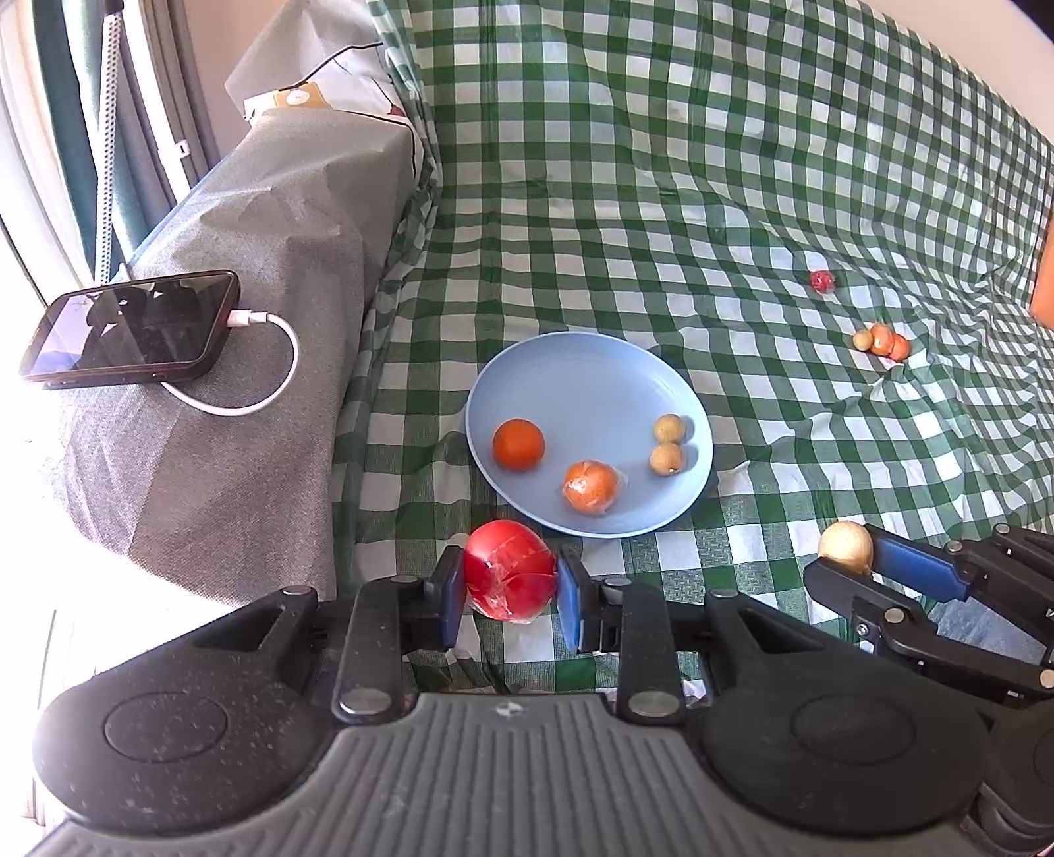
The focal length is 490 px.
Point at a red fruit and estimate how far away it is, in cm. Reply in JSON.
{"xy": [509, 571], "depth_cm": 13.3}
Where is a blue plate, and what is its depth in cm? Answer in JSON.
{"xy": [580, 370], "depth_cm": 41.5}
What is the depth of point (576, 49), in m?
0.47
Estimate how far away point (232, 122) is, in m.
0.68
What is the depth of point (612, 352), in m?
0.42
